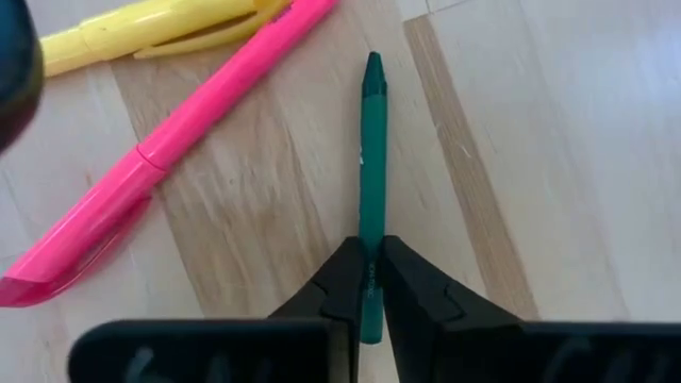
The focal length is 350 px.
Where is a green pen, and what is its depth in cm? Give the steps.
Position in the image: (375, 85)
Edge pixels: (370, 343), (375, 52)
Apparent size = √((375 - 370)² + (343 - 52)²) = 291 px
Actual size ≈ 8.5 cm
Distance from the camera = focal length · actual size / apparent size = 350 · 8.5 / 291 = 10.2 cm
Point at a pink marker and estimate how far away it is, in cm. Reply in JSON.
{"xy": [65, 256], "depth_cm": 9.8}
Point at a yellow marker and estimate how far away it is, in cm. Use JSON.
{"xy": [135, 30], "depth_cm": 9.3}
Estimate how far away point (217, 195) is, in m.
0.101
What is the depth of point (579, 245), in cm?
10.6
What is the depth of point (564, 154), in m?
0.102
